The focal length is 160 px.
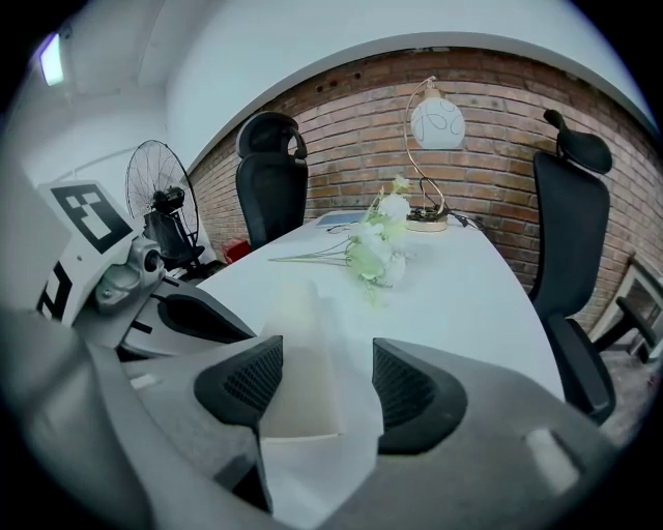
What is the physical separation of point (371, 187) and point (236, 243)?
132.5cm

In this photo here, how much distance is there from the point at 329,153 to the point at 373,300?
75.9 cm

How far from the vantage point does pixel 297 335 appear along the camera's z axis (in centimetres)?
17.3

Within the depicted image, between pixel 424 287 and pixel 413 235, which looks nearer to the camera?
pixel 424 287

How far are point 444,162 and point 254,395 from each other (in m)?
0.782

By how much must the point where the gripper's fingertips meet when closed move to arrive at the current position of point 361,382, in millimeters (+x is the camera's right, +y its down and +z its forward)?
(38, 53, 12)

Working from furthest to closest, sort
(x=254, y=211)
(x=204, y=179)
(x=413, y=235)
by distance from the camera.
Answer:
1. (x=204, y=179)
2. (x=254, y=211)
3. (x=413, y=235)

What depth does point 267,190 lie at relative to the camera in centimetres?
43.4

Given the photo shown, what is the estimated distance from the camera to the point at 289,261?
34.7cm

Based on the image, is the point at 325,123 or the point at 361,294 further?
the point at 325,123

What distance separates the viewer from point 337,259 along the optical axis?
32.2 cm

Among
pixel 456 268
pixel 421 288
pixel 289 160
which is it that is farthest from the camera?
pixel 289 160

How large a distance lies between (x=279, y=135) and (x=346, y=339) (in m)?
0.639

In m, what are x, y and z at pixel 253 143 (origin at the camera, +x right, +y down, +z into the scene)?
(-0.229, -0.377, 0.395)

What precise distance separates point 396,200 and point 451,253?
18.0 centimetres

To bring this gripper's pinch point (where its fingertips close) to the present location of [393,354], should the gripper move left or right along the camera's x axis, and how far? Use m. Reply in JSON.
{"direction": "right", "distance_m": 0.039}

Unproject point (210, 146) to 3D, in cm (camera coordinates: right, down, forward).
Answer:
(-101.3, -102.8, 99.7)

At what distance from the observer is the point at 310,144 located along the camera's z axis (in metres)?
0.699

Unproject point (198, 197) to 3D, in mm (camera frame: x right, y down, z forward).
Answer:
(-1815, -942, 1766)

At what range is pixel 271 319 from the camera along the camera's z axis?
20.0cm

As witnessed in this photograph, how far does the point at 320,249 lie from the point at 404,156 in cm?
54.5

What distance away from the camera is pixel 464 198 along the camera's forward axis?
1.569 feet

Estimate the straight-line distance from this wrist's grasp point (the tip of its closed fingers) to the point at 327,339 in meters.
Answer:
0.067

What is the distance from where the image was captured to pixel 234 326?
0.122m

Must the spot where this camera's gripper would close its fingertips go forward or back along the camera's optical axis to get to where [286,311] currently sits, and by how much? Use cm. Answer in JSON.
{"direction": "forward", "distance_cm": 10.4}

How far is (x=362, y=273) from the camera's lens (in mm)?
205

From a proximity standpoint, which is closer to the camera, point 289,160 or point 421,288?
point 421,288
